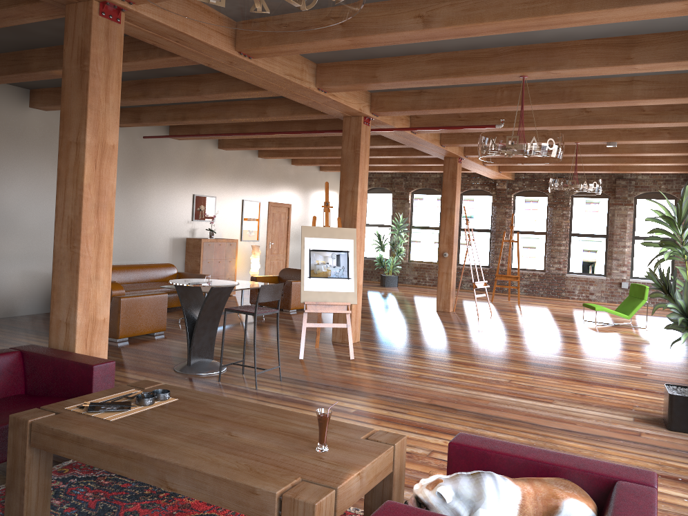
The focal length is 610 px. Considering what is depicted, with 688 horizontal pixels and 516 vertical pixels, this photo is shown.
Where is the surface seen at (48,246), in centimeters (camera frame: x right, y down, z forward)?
(-462, -19, 955)

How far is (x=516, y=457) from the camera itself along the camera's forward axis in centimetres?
272

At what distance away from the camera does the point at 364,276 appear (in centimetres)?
1842

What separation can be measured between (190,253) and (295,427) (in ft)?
31.6

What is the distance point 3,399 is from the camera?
13.3 feet

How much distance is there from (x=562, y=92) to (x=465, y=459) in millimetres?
5401

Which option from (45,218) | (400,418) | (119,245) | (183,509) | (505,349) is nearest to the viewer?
(183,509)

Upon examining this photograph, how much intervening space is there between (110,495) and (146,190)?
8569 mm

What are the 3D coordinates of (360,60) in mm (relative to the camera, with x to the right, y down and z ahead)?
(176, -2139, 6536)

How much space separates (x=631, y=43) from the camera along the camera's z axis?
5.32 metres

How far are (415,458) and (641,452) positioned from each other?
1.77 meters

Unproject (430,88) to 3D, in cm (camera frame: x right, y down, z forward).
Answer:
(110, -215, 770)

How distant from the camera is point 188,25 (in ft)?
16.2

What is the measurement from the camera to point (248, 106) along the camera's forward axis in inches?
355

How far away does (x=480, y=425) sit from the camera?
16.7 feet

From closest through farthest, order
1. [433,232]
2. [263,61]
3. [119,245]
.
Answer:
[263,61], [119,245], [433,232]

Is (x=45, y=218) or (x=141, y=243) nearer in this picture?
(x=45, y=218)

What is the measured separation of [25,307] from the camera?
929 centimetres

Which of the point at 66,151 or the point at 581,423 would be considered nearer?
the point at 66,151

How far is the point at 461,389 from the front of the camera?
6.20 m

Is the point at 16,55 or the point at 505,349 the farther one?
the point at 505,349

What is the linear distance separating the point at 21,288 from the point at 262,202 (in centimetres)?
633

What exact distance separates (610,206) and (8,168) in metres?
13.2
